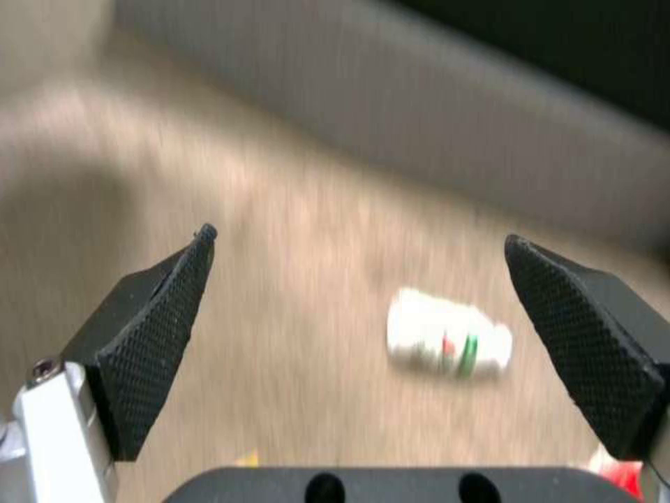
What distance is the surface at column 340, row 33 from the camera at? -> around 437 mm
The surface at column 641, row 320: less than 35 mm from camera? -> nope
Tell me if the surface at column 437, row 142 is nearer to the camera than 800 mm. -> yep
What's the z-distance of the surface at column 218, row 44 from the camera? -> around 479 mm
